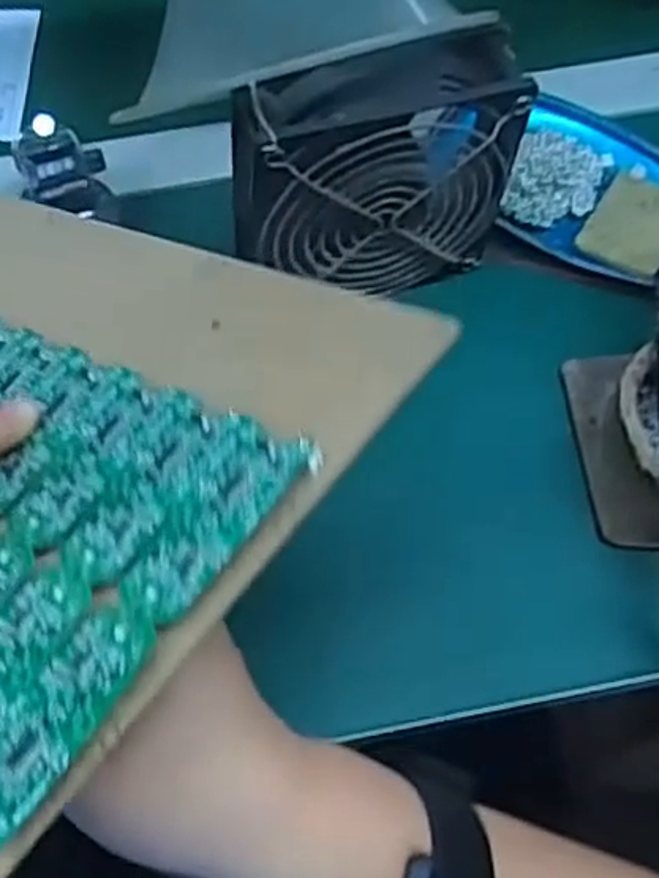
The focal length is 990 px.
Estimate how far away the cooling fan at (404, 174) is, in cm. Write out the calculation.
Endpoints: (232, 95), (537, 93)
Real span ≈ 13.7 cm
Span in the image = sqrt((537 - 232)^2 + (95 - 93)^2) = 305 px
Depth = focal length * real span / span in the image = 990 * 13.7 / 305 = 44.5 cm
